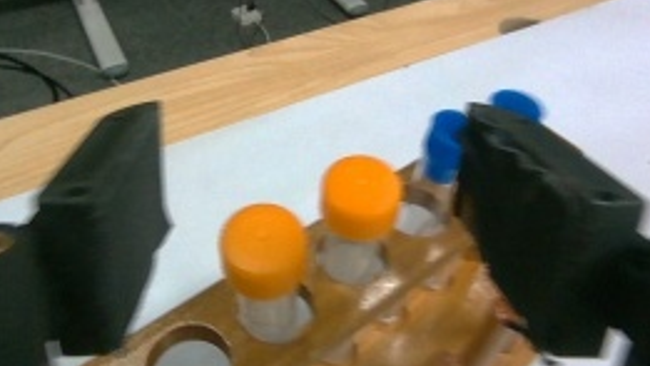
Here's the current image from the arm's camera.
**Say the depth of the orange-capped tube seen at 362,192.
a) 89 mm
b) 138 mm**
b

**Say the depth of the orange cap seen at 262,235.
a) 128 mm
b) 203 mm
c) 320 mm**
a

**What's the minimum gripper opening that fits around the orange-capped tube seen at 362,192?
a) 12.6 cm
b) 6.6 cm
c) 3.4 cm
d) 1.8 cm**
d

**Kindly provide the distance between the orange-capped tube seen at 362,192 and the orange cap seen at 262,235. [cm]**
2.9 cm

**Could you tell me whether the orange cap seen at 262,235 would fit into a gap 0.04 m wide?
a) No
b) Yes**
b

